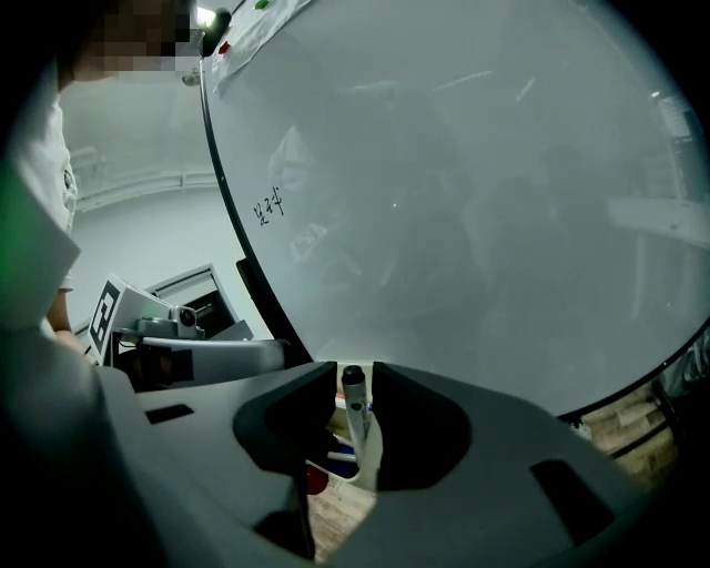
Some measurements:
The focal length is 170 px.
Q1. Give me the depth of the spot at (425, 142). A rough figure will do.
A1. Roughly 8 centimeters

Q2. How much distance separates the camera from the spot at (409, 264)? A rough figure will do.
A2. Roughly 11 centimeters

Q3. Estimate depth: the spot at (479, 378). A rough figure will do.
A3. Roughly 12 centimeters

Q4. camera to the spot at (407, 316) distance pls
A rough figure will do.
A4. Roughly 13 centimeters

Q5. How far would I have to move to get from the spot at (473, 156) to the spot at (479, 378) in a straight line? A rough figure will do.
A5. Roughly 17 centimeters

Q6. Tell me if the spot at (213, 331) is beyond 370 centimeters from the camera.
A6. No

